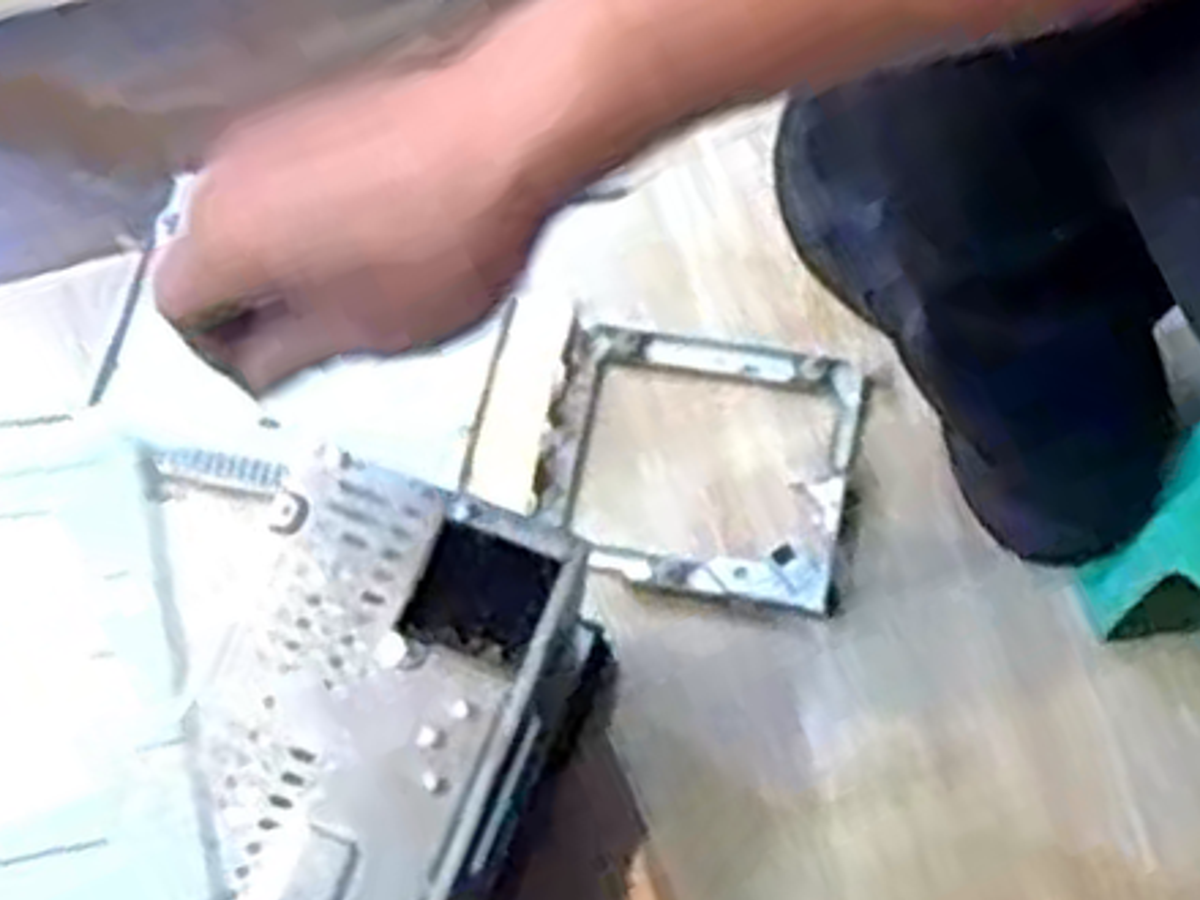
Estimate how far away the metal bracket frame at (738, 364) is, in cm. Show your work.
Opposite edges: (538, 461), (850, 511)
Actual span ≈ 14.5 cm
Span in pixels = √((850 - 538)² + (511 - 461)²) = 316 px
Focal length ≈ 1720 px
Depth = focal length × actual span / span in pixels = 1720 × 14.5 / 316 = 78.9 cm
